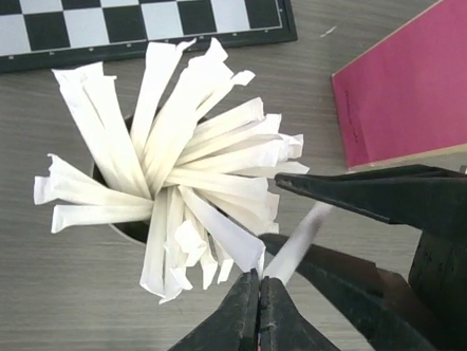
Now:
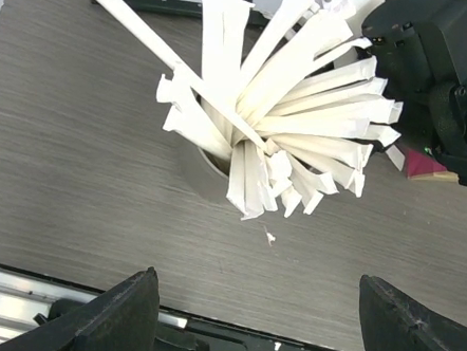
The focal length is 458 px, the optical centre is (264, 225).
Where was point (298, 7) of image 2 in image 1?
[165, 67]
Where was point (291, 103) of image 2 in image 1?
[197, 147]
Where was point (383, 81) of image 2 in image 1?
[276, 117]
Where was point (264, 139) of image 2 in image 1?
[179, 187]
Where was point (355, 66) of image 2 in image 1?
[244, 106]
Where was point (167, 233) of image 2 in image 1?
[116, 289]
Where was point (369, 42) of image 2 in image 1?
[251, 74]
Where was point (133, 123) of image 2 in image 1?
hidden
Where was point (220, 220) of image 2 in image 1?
hidden
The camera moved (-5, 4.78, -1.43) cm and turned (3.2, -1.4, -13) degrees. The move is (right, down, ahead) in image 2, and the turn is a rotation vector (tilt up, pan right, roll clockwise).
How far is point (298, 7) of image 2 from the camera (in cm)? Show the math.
Same point in image 1: (165, 67)
Lens distortion: small
Corrected for the turn = (165, 67) rotated by (-3.2, 1.4, 13) degrees = (213, 79)
Disparity in x = 213 - 298 = -85 px
Pixels from centre = 213 - 264 = -51 px
Depth = (focal length * move right - pixels from centre * move ahead) / disparity = (458 * (-5) - (-51) * (-1.43)) / (-85) = (-2290 - 72.93) / (-85) = -2362.93 / (-85) = 27.8 cm
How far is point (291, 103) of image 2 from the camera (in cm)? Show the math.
Same point in image 1: (197, 147)
Lens distortion: small
Corrected for the turn = (197, 147) rotated by (-3.2, 1.4, 13) degrees = (225, 161)
Disparity in x = 225 - 291 = -66 px
Pixels from centre = 225 - 264 = -39 px
Depth = (focal length * move right - pixels from centre * move ahead) / disparity = (458 * (-5) - (-39) * (-1.43)) / (-66) = (-2290 - 55.77) / (-66) = -2345.77 / (-66) = 35.5 cm
